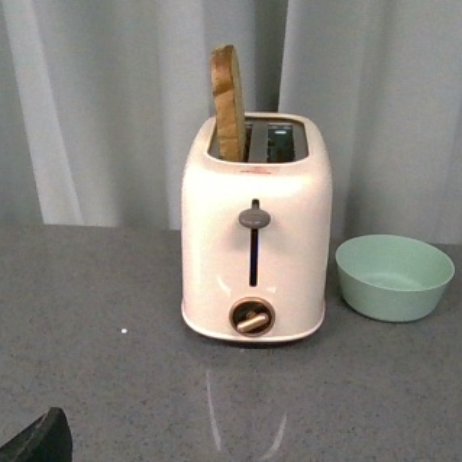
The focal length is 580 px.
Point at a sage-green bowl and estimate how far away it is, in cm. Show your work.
Location: (394, 277)
Edge pixels: (339, 278), (452, 278)
Apparent span = 452 − 339 = 113 px
Real span ≈ 11.4 cm
Distance from the camera = focal length × real span / apparent span = 580 × 11.4 / 113 = 58.5 cm
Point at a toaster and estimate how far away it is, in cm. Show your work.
Location: (255, 216)
Edge pixels: (181, 228), (329, 228)
Apparent span = 329 − 181 = 148 px
Real span ≈ 12.3 cm
Distance from the camera = focal length × real span / apparent span = 580 × 12.3 / 148 = 48.2 cm
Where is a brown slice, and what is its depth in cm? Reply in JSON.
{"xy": [223, 60], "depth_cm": 48.5}
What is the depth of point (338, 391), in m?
0.486
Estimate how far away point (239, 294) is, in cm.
49.1
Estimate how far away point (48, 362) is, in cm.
51.2
